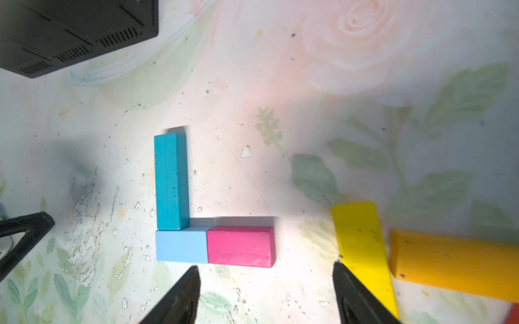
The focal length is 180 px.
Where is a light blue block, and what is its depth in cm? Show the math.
Location: (172, 189)
Edges: (155, 182), (187, 181)
Size in the image = sqrt((187 - 155)^2 + (182 - 181)^2) = 32 px
Real size ≈ 3.2 cm
Distance from the camera = focal length * real size / size in the image = 180 * 3.2 / 32 = 18.0 cm
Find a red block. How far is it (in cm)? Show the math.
Location: (238, 245)
Edges: (207, 246), (275, 247)
Size in the image = sqrt((275 - 207)^2 + (247 - 246)^2) = 68 px
Real size ≈ 6.1 cm
Distance from the camera = focal length * real size / size in the image = 180 * 6.1 / 68 = 16.1 cm
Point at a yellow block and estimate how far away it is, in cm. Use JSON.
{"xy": [471, 266], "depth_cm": 11.1}
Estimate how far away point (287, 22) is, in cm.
16.5
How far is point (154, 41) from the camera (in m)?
0.214
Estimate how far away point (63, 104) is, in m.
0.266
